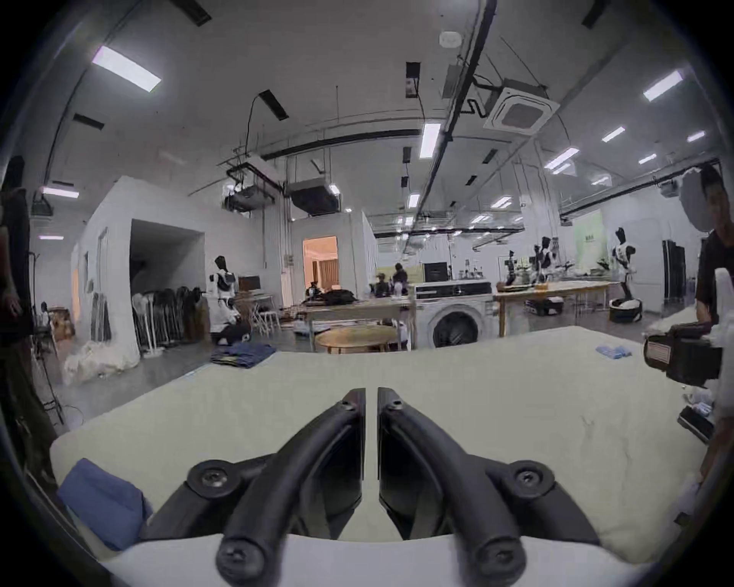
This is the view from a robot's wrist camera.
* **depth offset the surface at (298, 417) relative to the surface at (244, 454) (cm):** 15.1
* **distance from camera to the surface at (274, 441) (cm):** 29.9
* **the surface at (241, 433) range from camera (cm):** 28.1
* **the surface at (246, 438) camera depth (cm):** 27.6
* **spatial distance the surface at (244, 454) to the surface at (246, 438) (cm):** 3.9
